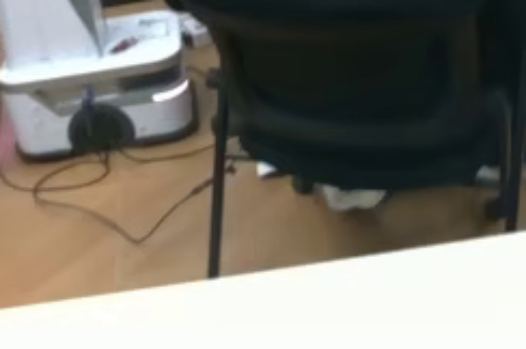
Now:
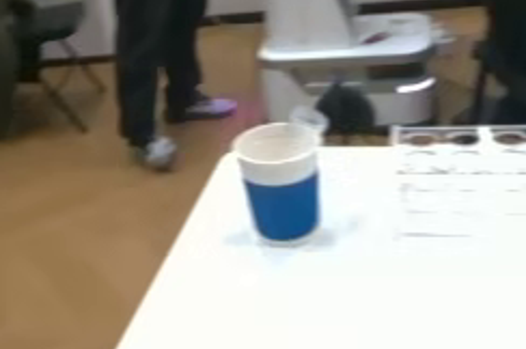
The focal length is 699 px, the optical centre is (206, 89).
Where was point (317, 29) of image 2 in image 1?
[59, 43]
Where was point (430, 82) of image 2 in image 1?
[185, 86]
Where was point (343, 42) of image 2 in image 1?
[89, 53]
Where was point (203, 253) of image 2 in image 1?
out of view
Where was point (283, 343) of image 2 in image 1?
out of view
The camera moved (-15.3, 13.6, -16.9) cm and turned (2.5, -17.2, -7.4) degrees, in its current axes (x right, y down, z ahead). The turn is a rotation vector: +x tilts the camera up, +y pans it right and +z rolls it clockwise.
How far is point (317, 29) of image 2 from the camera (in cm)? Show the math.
In image 1: (59, 43)
Lens distortion: small
Without the rotation = (59, 43) rotated by (-2.5, 17.2, 7.4) degrees = (276, 69)
Shift in x = 276 - 317 = -41 px
Pixels from centre = 276 - 206 = 70 px
Depth = (focal length · move right - pixels from centre · move ahead) / shift = (699 · (-15.3) - 70 · (-16.9)) / (-41) = (-10694.7 - (-1183)) / (-41) = -9511.7 / (-41) = 232.0 cm
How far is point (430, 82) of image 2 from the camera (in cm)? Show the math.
In image 1: (185, 86)
Lens distortion: small
Without the rotation = (185, 86) rotated by (-2.5, 17.2, 7.4) degrees = (398, 128)
Shift in y = 128 - 82 = 46 px
Pixels from centre = 128 - 89 = 39 px
Depth = (focal length · move down - pixels from centre · move ahead) / shift = (699 · 13.6 - 39 · (-16.9)) / 46 = (9506.4 - (-659.1)) / 46 = 10165.5 / 46 = 221.0 cm
